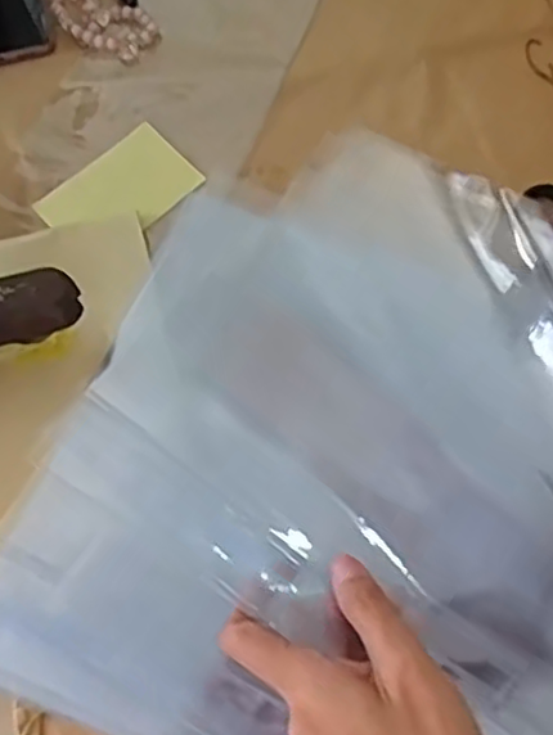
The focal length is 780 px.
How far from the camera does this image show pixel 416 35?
1.672ft

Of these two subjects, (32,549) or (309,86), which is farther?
(309,86)

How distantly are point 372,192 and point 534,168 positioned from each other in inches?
4.63

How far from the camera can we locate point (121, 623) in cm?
38.3

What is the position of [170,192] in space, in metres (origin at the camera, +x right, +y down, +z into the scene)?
(-0.066, -0.110, 0.479)

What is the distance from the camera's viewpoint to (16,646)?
0.38m

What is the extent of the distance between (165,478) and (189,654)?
3.16 inches

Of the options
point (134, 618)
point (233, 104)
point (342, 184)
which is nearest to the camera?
point (134, 618)

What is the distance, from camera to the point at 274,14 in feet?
1.69

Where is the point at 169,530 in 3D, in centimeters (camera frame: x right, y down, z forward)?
(-5.1, 7.7, 39.1)

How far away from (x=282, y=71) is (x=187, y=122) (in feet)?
0.24

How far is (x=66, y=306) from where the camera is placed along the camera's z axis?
40.9 centimetres

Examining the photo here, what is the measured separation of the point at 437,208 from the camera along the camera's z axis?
42.8 centimetres

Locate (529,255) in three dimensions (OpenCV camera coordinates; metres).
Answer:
(0.139, -0.062, 0.420)

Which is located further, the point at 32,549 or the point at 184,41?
the point at 184,41

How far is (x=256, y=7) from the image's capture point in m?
0.52

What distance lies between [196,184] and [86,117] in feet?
0.29

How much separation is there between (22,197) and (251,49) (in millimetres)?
181

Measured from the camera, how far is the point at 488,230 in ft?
1.39

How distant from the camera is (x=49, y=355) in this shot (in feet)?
1.47

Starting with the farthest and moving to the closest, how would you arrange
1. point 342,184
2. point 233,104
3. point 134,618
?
1. point 233,104
2. point 342,184
3. point 134,618

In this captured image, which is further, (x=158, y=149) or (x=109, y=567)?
(x=158, y=149)

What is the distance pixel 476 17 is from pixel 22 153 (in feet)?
1.05
